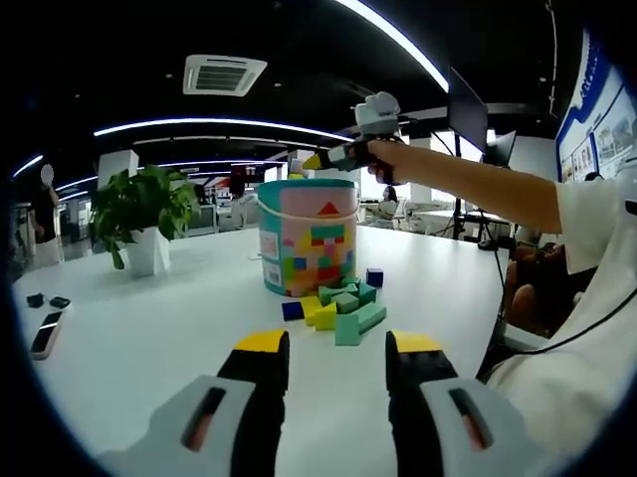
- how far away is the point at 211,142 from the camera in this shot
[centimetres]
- ~467.2 cm.
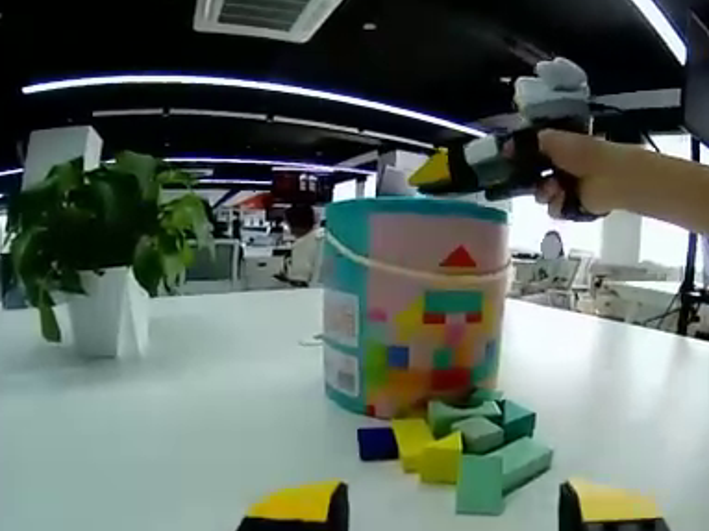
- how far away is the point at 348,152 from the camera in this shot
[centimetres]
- ~675.6 cm.
